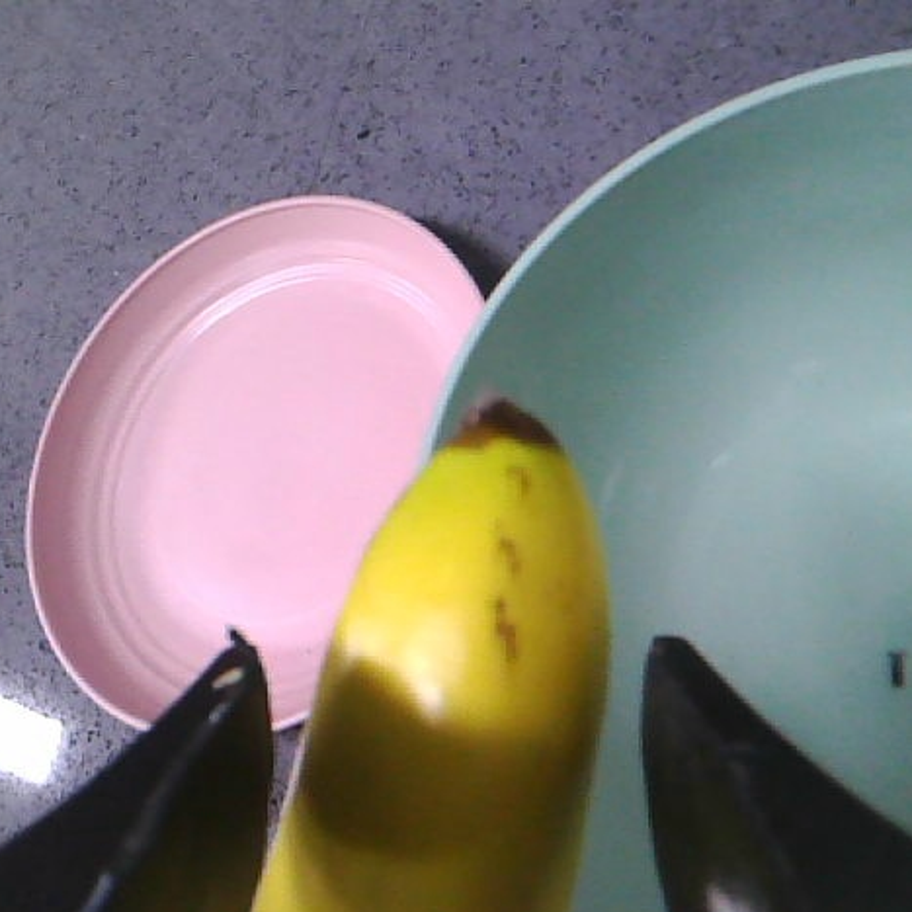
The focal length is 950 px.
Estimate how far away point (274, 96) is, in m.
0.43
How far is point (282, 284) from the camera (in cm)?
37.7
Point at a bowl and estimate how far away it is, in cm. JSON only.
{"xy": [782, 332], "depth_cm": 25.8}
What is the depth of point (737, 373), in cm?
26.3
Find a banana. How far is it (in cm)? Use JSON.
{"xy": [434, 809], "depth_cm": 10.4}
